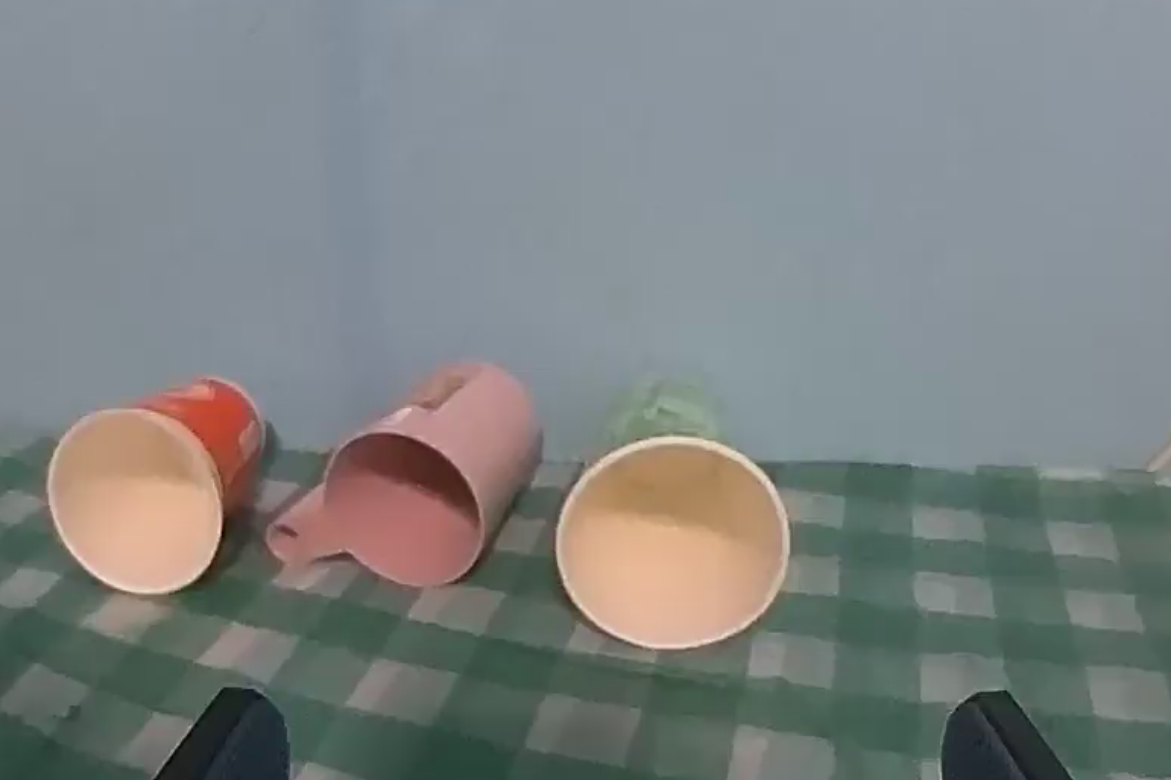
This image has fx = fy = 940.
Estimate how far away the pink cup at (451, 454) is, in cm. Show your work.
Real size ≈ 10.9 cm
Edges: (357, 561), (518, 380)
Size in the image = sqrt((518 - 357)^2 + (561 - 380)^2) = 242 px
Depth = focal length * real size / size in the image = 940 * 10.9 / 242 = 42.3 cm
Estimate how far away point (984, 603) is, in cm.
37.8
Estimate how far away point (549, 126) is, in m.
0.42
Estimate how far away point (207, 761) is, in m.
0.09
